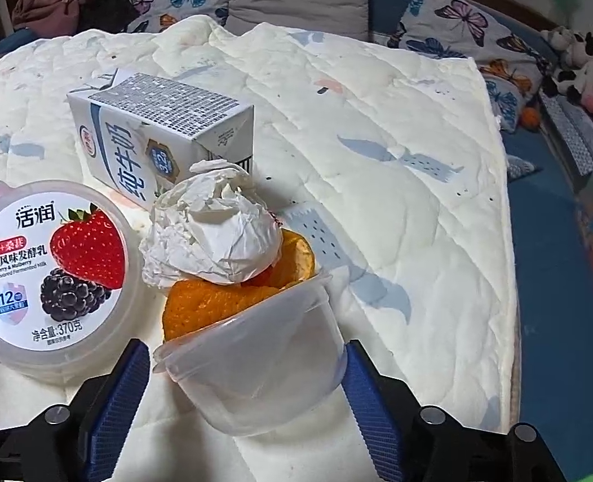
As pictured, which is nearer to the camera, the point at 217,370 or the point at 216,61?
the point at 217,370

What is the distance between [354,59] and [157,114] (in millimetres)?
278

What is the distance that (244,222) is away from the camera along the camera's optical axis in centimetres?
10.6

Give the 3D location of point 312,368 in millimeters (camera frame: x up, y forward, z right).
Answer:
(-40, 106, 6)

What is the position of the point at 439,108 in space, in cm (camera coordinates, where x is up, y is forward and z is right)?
(12.3, 29.0, 13.7)

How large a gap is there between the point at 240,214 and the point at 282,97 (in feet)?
0.679

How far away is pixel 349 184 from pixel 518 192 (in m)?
0.775

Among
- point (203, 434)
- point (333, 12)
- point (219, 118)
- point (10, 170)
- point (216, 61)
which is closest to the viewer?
point (203, 434)

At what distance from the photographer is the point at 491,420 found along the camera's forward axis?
4.93 inches

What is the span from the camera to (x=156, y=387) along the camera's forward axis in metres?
0.125

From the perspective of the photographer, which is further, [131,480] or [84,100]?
[84,100]

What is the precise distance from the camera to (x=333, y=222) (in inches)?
7.54

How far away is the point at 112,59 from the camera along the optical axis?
13.35 inches

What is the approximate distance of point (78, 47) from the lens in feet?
1.269

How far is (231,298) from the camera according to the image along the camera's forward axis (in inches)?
4.11

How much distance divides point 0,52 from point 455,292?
1.844m

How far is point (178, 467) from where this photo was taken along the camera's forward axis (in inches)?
4.15
